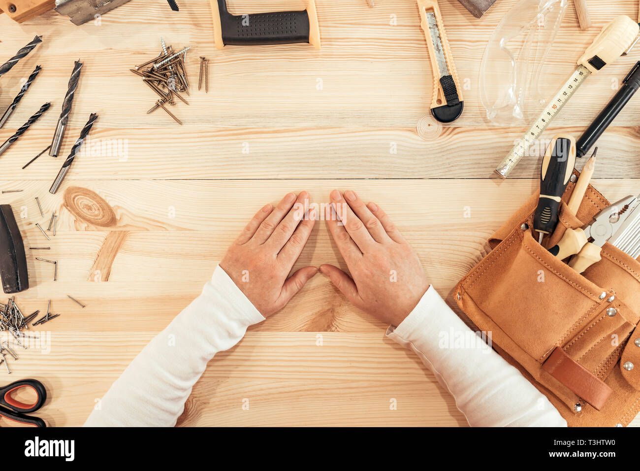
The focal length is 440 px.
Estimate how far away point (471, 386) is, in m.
0.499
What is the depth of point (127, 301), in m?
0.547
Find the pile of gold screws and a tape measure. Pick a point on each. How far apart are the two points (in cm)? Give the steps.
Pile of gold screws: at (166, 78), depth: about 54.3 cm
Tape measure: at (543, 121), depth: about 53.7 cm
Offset across the image: about 46.7 cm
Depth offset = 54.3 - 53.7 = 0.6 cm
Straight-line distance = sqrt(offset across the image^2 + depth offset^2) = sqrt(46.7^2 + 0.6^2) = 46.7 cm
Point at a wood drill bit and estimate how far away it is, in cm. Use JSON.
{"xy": [65, 110], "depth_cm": 54.2}
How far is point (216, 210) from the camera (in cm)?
54.9
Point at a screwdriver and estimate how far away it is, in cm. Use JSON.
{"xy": [554, 183], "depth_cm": 48.8}
